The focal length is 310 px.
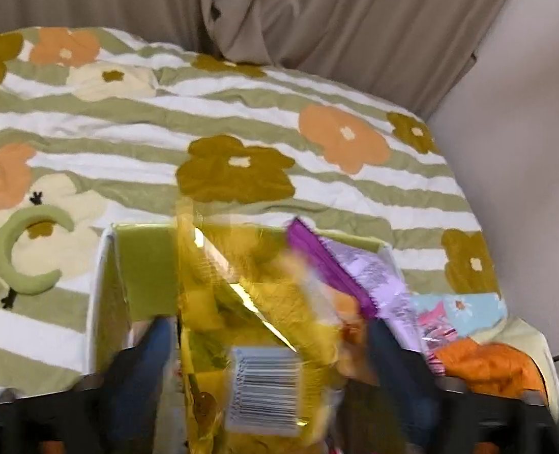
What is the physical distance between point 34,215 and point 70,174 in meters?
0.13

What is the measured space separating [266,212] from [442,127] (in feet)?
3.44

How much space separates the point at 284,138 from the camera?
2.619 ft

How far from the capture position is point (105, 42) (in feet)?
2.56

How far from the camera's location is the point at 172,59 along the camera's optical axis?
34.04 inches

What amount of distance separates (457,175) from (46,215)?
137.2 cm

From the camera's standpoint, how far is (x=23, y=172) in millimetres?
509

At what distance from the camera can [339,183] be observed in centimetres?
77.1

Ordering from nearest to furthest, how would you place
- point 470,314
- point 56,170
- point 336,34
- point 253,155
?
1. point 470,314
2. point 56,170
3. point 253,155
4. point 336,34

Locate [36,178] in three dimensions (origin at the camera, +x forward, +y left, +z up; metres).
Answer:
(0.515, 0.513, 0.109)

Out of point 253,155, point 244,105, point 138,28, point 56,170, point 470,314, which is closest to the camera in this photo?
point 470,314

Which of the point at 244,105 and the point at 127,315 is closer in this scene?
the point at 127,315

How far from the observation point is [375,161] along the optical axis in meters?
0.88

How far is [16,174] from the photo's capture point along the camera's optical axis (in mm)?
499

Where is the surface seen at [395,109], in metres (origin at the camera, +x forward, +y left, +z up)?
(1.173, -0.482, 0.488)

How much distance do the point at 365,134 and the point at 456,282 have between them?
0.50 meters

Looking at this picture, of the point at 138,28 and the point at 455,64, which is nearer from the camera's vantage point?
the point at 138,28

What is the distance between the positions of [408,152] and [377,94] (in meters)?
0.49

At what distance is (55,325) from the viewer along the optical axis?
0.40 meters

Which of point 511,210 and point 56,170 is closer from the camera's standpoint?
point 56,170

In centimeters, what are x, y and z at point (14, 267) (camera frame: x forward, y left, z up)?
(40.7, 47.1, -6.7)

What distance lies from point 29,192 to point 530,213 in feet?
4.56

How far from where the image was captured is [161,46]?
0.90 m
